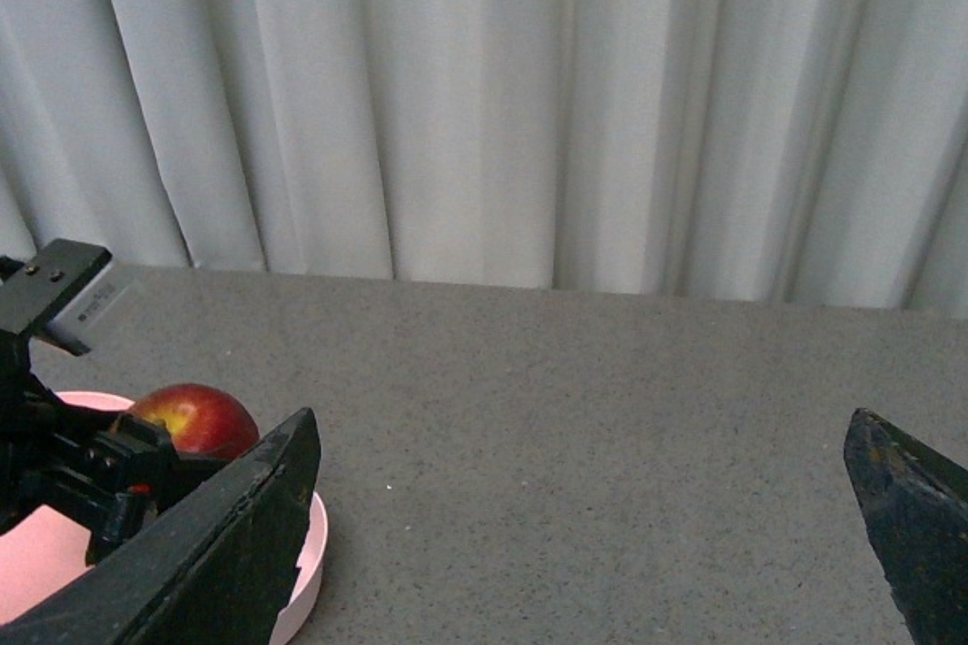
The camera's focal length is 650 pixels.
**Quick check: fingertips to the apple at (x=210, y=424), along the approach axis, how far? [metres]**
0.178

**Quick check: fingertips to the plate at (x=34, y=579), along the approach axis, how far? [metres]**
0.167

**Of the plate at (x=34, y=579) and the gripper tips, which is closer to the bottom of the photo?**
the plate at (x=34, y=579)

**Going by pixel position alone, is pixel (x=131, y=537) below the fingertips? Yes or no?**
yes

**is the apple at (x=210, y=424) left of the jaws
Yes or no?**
yes

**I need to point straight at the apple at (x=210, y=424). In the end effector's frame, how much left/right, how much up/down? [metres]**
left: 0.171 / down: 0.166

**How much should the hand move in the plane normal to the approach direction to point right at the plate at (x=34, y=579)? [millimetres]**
left: 301 / down: 282

